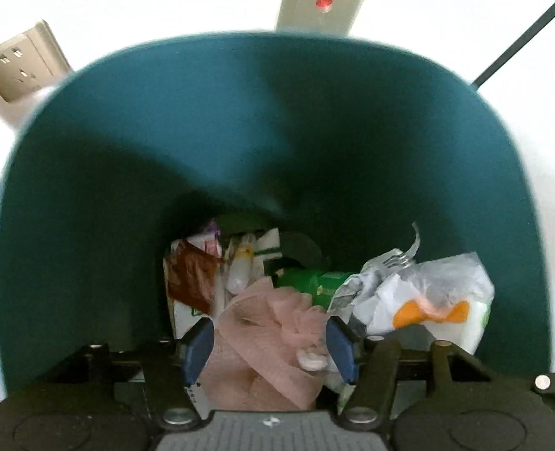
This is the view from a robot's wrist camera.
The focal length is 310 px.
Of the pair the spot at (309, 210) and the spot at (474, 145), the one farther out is the spot at (309, 210).
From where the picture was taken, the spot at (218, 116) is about 0.16m away.
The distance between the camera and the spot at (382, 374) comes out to 0.07m.
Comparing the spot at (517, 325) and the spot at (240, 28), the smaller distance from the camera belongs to the spot at (517, 325).
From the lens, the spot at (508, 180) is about 0.12m away.
